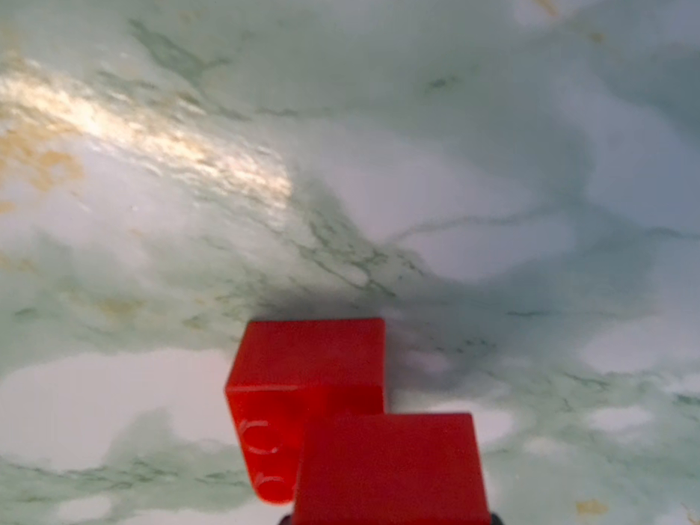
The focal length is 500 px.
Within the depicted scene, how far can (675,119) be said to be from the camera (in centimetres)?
8.7

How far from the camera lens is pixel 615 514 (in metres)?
0.15

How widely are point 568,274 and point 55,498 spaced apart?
0.517 feet

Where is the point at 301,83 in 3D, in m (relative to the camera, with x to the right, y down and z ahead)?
(-0.008, -0.029, 0.088)

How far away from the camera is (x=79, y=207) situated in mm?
103

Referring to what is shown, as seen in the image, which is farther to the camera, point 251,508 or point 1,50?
point 251,508

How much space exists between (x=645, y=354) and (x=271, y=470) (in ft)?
0.29

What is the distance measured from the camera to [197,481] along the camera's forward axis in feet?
0.49

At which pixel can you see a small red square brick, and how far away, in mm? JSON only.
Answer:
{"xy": [390, 480], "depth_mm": 85}

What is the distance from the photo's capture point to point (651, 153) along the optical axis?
90 millimetres

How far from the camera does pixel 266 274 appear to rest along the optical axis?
10.9cm

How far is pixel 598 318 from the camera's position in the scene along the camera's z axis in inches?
4.33

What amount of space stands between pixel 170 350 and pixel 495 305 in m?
0.08

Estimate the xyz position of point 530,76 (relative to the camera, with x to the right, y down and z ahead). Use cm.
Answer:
(3.1, -3.0, 8.5)

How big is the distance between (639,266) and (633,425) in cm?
4.8

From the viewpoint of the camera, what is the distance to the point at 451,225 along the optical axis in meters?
0.10

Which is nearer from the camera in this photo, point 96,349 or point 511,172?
point 511,172

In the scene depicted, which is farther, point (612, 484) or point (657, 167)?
point (612, 484)
